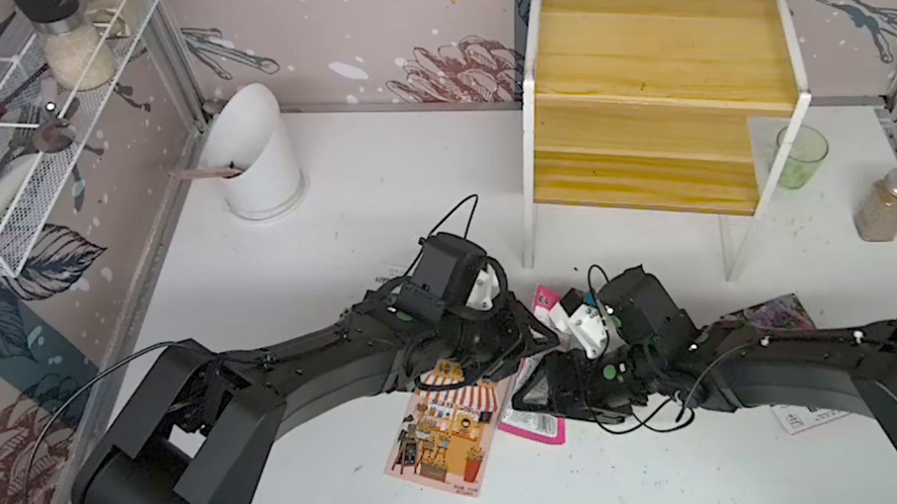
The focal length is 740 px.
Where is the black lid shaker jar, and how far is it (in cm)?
(75, 48), 79.3 cm
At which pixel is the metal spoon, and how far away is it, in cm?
(54, 136), 71.9 cm
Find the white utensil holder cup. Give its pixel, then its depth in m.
(245, 129), 1.060 m
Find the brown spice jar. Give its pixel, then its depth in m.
(888, 205), 0.999 m
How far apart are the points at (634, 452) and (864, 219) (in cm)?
48.4
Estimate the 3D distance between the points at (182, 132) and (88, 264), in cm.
33.7
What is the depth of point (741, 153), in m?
0.96
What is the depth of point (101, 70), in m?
0.82
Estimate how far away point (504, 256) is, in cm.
103.4
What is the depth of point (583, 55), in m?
0.82
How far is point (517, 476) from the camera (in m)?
0.85
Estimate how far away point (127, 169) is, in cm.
110.8
